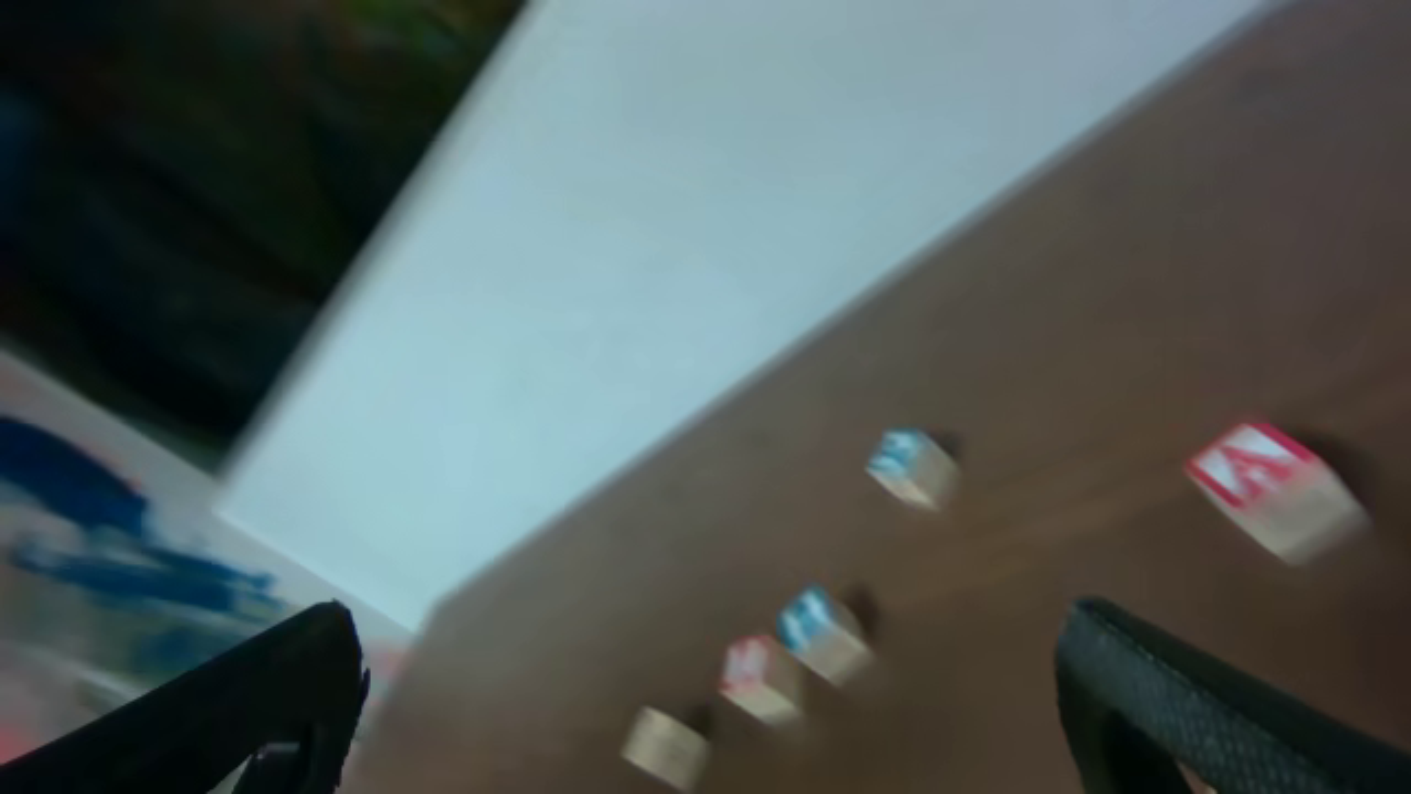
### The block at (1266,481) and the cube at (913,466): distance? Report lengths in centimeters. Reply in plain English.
17.3 cm or so.

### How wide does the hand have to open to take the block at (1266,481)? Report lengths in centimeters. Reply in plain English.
The block at (1266,481): about 3.3 cm.

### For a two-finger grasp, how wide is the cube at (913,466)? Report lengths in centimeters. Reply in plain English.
4.7 cm, roughly.

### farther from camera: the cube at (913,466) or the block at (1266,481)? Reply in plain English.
The farther one is the cube.

